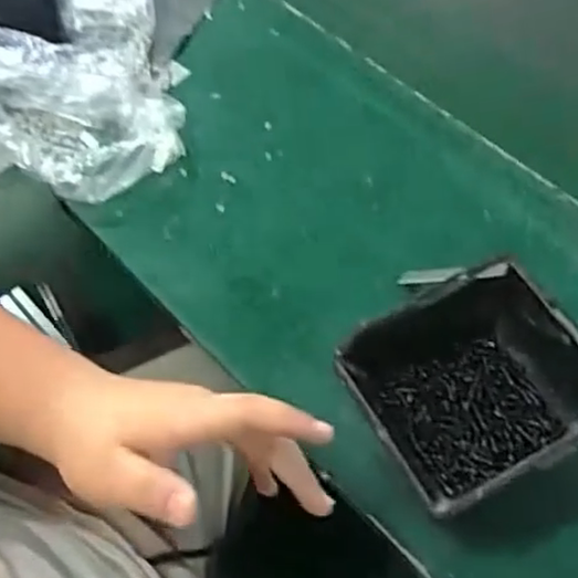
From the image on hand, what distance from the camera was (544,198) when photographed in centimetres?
56.5

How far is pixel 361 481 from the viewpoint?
1.482ft

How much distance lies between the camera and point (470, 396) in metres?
0.47

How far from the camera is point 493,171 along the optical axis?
22.89 inches

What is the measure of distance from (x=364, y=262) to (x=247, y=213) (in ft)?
0.33

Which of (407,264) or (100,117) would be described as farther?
(100,117)

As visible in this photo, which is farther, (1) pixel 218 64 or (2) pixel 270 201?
(1) pixel 218 64

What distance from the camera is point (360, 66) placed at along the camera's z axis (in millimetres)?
649

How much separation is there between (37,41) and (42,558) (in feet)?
1.25

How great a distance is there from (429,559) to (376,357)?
124mm

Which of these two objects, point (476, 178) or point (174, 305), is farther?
point (476, 178)

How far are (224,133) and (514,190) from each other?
0.24m

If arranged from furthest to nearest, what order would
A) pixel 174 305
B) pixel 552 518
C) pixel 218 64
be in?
pixel 218 64, pixel 174 305, pixel 552 518

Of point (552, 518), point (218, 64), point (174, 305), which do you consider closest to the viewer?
point (552, 518)

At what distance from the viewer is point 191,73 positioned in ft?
2.11

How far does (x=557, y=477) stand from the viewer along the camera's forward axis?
459 millimetres

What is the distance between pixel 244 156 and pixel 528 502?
0.33 m

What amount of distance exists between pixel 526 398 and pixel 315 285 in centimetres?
15.9

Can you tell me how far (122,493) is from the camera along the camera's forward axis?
350 mm

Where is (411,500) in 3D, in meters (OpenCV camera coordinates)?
(0.073, 0.126, 0.442)

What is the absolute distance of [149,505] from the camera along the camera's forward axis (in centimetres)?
34.1

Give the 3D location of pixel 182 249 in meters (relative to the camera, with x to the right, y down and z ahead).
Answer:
(-0.080, -0.030, 0.546)

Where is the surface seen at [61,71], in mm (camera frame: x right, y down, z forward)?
(-181, -173, 572)
